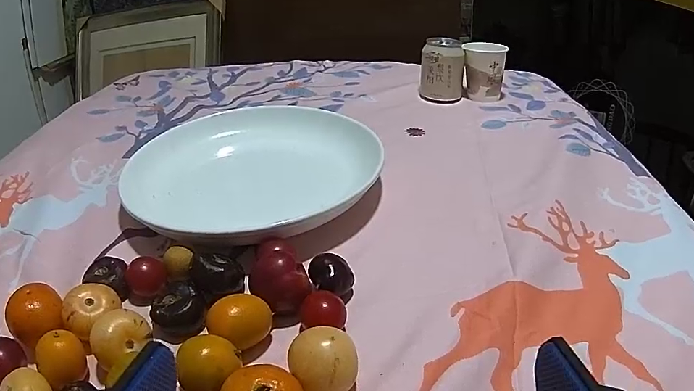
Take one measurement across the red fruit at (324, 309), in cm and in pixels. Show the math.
Real size ≈ 2.9 cm
Edges: (299, 309), (345, 309)
Apparent size = 345 - 299 = 46 px
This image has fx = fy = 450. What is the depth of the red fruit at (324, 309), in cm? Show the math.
Distance = focal length * real size / apparent size = 450 * 2.9 / 46 = 28.4 cm
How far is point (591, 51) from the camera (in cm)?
129.8
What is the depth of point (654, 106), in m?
1.356
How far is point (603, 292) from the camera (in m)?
0.301
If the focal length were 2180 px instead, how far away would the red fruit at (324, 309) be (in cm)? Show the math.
Distance = focal length * real size / apparent size = 2180 * 2.9 / 46 = 137.4 cm
